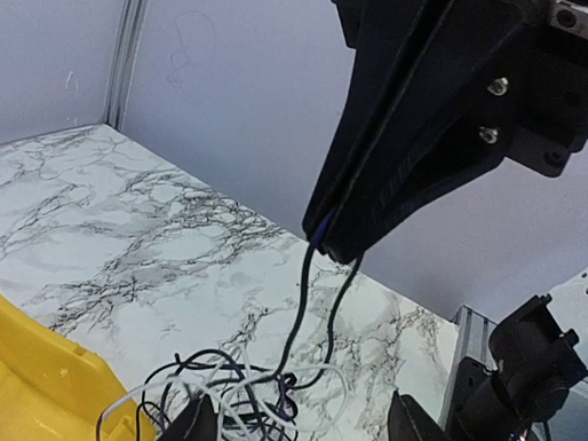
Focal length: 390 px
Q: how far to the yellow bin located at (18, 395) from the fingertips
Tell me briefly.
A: The yellow bin lies roughly 253 mm from the fingertips.
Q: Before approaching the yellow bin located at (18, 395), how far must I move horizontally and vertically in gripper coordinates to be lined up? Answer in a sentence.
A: The gripper should go 208 mm to the left and 122 mm down.
